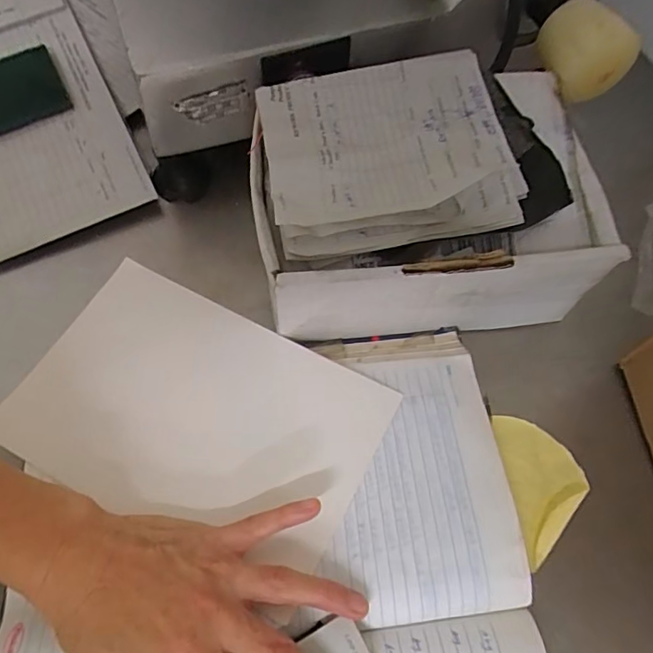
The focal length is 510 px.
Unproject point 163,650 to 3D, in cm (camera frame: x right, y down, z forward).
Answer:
(-7.1, 14.0, 22.3)

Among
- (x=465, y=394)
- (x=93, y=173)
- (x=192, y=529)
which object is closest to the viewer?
(x=192, y=529)

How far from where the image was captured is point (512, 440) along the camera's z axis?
30.7cm

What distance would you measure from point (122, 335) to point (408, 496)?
20.7cm

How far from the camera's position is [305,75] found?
1.029ft

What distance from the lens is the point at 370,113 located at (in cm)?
31.1

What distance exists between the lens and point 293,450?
0.991 feet

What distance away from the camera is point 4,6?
46.5cm

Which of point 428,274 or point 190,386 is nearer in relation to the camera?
point 428,274

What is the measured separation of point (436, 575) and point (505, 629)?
4.2cm

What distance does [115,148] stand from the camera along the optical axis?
39.8 cm

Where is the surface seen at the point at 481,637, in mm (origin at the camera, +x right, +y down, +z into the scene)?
(77, 154, 254)

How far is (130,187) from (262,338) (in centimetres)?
16.3

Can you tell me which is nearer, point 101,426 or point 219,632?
point 219,632

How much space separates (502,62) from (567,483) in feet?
0.85

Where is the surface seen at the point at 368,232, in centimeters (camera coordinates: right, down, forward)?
(2.4, -5.3, 28.8)

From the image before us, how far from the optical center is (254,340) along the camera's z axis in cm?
33.4

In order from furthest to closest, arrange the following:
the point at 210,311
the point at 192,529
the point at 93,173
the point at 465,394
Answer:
the point at 93,173, the point at 210,311, the point at 465,394, the point at 192,529

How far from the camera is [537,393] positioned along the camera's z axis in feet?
1.11

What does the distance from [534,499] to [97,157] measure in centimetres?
38.4

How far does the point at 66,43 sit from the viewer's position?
0.45 m

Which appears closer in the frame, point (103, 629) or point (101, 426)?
point (103, 629)

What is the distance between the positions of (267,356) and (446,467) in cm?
12.8
